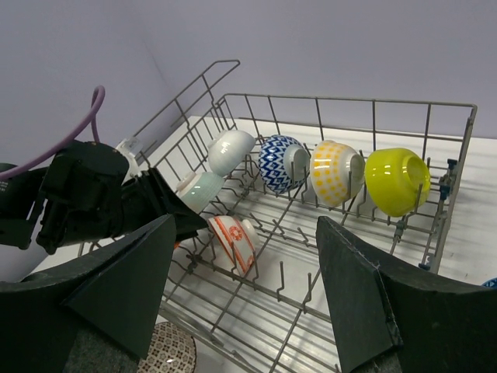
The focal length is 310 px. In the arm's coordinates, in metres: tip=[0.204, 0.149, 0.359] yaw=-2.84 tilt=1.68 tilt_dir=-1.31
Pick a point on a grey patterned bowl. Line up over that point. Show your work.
Grey patterned bowl: at (159, 350)
Going straight down, the gripper lands: below the picture
Offset right in the picture ≈ -0.231 m
Offset up in the picture ≈ 0.057 m
Picture right, in the arm's axes = (cos(yaw), sin(yaw)) = (cos(-2.84), sin(-2.84)) = (-0.955, -0.297)
Picture up, in the arm's axes = (-sin(yaw), cos(yaw)) = (0.297, -0.955)
Move = offset right × picture right + offset up × picture up = -0.231 × (-0.955, -0.297) + 0.057 × (0.297, -0.955) = (0.238, 0.014) m
Goal = tip + move = (0.204, 0.149) + (0.238, 0.014) = (0.442, 0.163) m
Distance to move = √(0.238² + 0.014²) = 0.238 m
Lined up before the move (within 0.02 m)? 0.238 ≥ 0.02, so no
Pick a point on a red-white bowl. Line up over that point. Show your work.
Red-white bowl: at (233, 236)
Going straight down, the gripper lands: below the picture
Offset right in the picture ≈ -0.111 m
Offset up in the picture ≈ 0.201 m
Picture right, in the arm's axes = (cos(yaw), sin(yaw)) = (cos(-2.84), sin(-2.84)) = (-0.955, -0.297)
Picture up, in the arm's axes = (-sin(yaw), cos(yaw)) = (0.297, -0.955)
Move = offset right × picture right + offset up × picture up = -0.111 × (-0.955, -0.297) + 0.201 × (0.297, -0.955) = (0.166, -0.159) m
Goal = tip + move = (0.204, 0.149) + (0.166, -0.159) = (0.370, -0.010) m
Distance to move = √(0.166² + (-0.159)²) = 0.230 m
Lined up before the move (within 0.02 m)? 0.230 ≥ 0.02, so no
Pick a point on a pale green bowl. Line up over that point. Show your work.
Pale green bowl: at (199, 190)
Going straight down, the gripper lands: below the picture
Offset right in the picture ≈ -0.180 m
Offset up in the picture ≈ 0.314 m
Picture right, in the arm's axes = (cos(yaw), sin(yaw)) = (cos(-2.84), sin(-2.84)) = (-0.955, -0.297)
Picture up, in the arm's axes = (-sin(yaw), cos(yaw)) = (0.297, -0.955)
Move = offset right × picture right + offset up × picture up = -0.180 × (-0.955, -0.297) + 0.314 × (0.297, -0.955) = (0.265, -0.246) m
Goal = tip + move = (0.204, 0.149) + (0.265, -0.246) = (0.469, -0.097) m
Distance to move = √(0.265² + (-0.246)²) = 0.362 m
Lined up before the move (within 0.02 m)? 0.362 ≥ 0.02, so no
